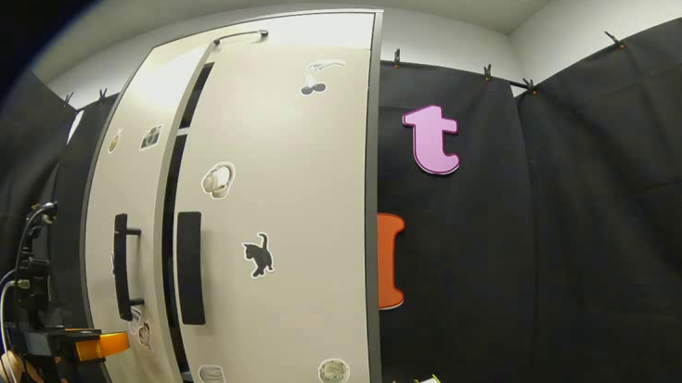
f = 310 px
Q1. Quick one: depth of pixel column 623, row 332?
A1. 16.3 in

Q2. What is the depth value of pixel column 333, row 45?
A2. 19.0 in

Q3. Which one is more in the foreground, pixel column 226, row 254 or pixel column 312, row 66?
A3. Pixel column 226, row 254

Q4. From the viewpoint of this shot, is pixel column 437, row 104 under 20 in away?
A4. No

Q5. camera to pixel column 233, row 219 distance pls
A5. 14.2 in

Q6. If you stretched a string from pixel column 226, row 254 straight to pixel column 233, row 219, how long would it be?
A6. 2.0 in

